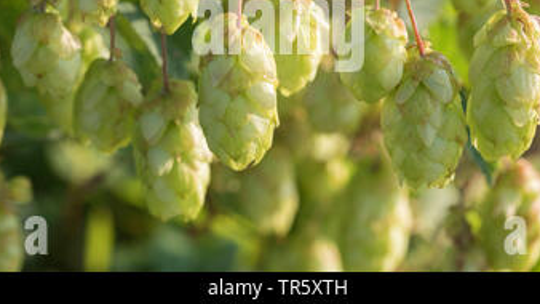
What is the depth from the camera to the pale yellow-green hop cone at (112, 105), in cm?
40.4
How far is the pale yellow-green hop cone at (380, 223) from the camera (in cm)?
52.1
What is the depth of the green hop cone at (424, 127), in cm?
38.1
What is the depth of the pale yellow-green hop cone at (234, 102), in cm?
37.5
